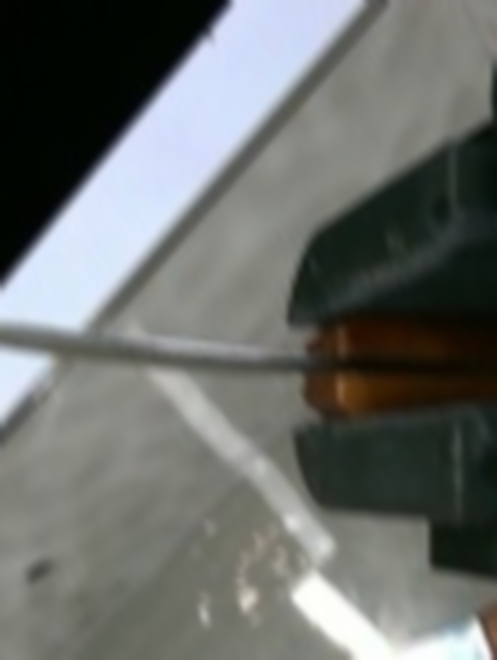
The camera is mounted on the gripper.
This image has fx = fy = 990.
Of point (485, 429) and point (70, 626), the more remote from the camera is point (70, 626).
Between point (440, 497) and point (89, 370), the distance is 15.4 centimeters.
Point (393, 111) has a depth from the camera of 22.3 centimeters.
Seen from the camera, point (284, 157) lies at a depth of 21.3 centimeters.
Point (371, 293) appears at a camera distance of 8.9 centimeters.
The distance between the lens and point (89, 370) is 22.1 centimeters.
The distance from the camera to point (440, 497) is 7.5 centimeters.
